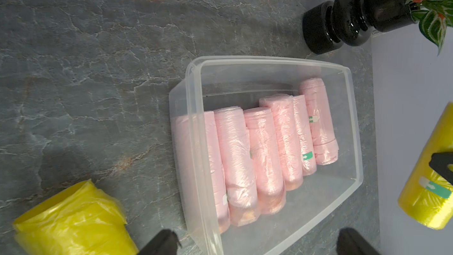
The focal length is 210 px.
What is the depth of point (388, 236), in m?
0.665
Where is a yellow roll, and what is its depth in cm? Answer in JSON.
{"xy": [71, 233], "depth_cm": 15.6}
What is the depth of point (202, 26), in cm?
29.1
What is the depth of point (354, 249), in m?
0.081
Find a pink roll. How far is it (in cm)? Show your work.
Position in the image: (258, 117)
Endpoints: (257, 108), (274, 213)
Span in pixels = sqrt((274 - 257)**2 + (213 - 108)**2) = 106 px
Real span ~ 13.6 cm
Depth = focal length * real span / span in pixels = 210 * 13.6 / 106 = 26.9 cm
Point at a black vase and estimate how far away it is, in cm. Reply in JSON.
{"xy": [341, 21], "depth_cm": 38.5}
